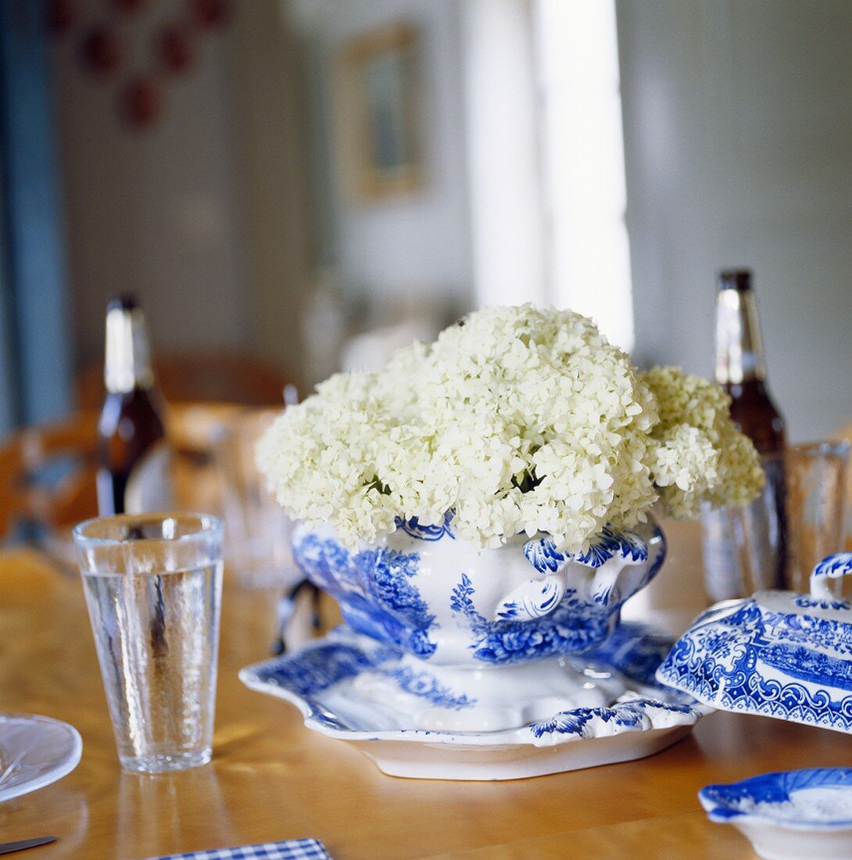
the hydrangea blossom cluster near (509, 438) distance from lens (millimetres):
920
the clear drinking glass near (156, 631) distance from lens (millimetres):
1003
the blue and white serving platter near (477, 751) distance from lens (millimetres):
946
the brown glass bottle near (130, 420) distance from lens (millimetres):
1573
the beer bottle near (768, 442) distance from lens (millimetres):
1266
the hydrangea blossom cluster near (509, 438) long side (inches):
10.0
